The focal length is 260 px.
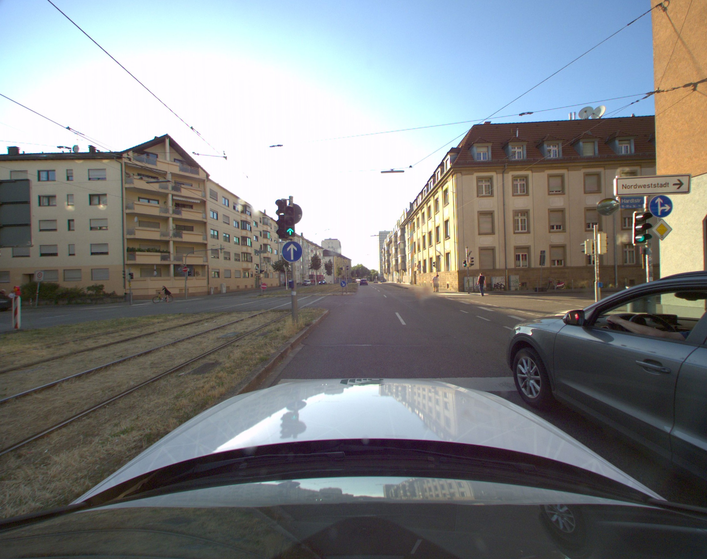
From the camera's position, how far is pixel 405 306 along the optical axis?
13.7 meters

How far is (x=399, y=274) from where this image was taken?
61.2 m

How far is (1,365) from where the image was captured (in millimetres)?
4987

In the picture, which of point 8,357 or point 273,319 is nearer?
point 8,357

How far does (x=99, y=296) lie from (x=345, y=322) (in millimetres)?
31375

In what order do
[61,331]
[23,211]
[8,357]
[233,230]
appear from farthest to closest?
[233,230], [61,331], [23,211], [8,357]

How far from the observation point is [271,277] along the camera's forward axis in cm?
5997

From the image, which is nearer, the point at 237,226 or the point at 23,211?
the point at 23,211

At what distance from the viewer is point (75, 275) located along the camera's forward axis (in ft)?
97.3

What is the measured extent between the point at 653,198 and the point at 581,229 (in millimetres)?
21999

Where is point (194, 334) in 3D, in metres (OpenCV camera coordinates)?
(-4.68, 1.58, 7.54)

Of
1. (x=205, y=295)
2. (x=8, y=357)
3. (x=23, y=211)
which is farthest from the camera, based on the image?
(x=205, y=295)

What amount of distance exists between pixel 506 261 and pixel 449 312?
17.0 metres

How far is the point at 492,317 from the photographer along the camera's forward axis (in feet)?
31.6

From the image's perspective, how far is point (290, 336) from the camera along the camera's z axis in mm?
6559

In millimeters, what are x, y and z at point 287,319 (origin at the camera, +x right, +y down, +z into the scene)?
(-2557, 1475, 9602)

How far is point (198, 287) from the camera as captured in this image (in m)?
33.8

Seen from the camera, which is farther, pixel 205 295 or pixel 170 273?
pixel 205 295

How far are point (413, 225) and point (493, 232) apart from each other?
20906 millimetres

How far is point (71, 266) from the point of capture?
97.0 ft

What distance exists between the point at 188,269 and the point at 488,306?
29.1 meters

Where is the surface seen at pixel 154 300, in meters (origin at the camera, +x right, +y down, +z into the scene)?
(-21.65, 2.38, 28.07)

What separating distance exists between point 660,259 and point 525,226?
61.5ft
